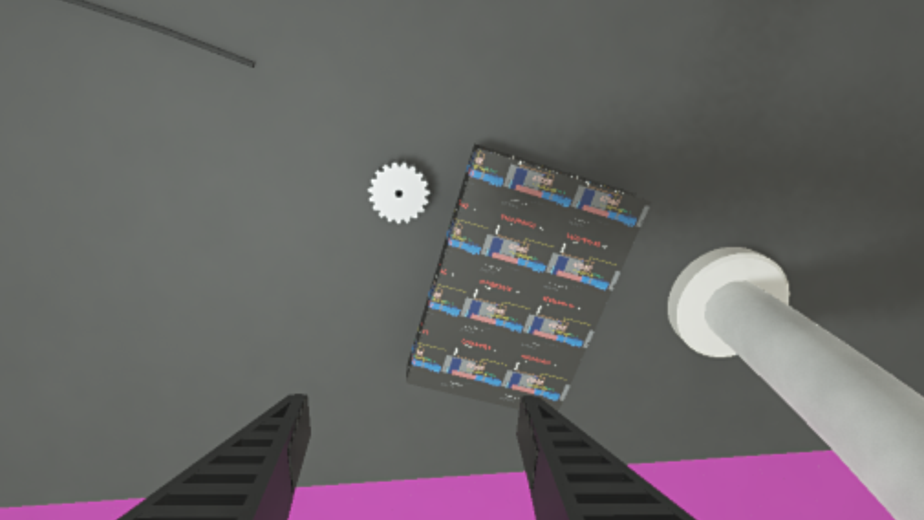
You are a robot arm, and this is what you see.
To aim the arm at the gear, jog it 13 mm to the left and 8 mm up.
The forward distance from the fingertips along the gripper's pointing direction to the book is 224 mm.
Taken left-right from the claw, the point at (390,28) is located 16 mm to the left.
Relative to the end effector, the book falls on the right.
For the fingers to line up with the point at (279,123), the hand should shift 97 mm to the left.
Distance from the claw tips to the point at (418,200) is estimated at 236 mm.
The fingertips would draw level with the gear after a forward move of 236 mm.
